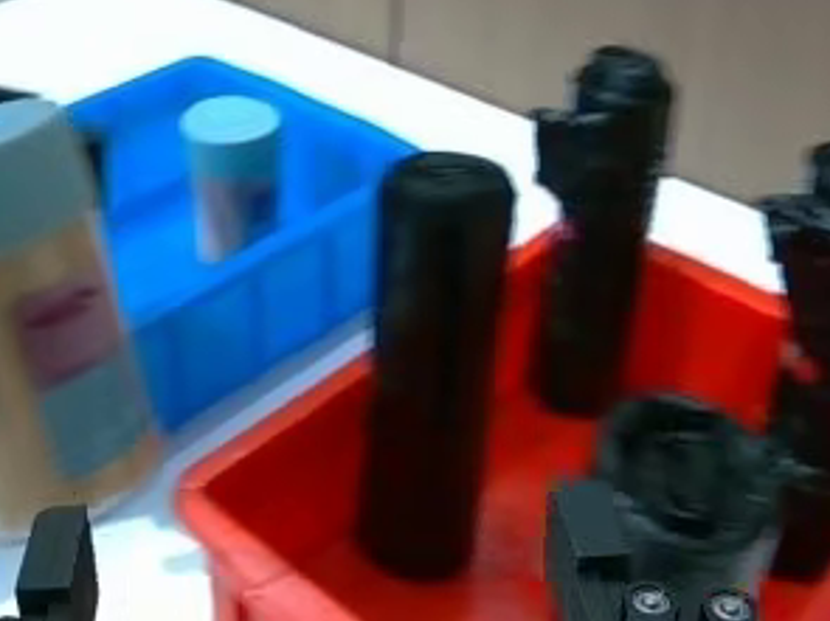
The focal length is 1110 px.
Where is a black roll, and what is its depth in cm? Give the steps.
Position in the image: (445, 203)
Opposite edges: (374, 361), (489, 369)
Size in the image = sqrt((489 - 374)^2 + (369 - 361)^2) = 115 px
Physical size ≈ 3.7 cm
Depth = focal length * physical size / size in the image = 1110 * 3.7 / 115 = 35.7 cm
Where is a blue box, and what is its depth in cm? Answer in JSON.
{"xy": [215, 324], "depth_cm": 46.6}
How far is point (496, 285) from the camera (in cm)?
34.8
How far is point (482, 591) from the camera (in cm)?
40.2
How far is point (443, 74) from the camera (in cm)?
76.4
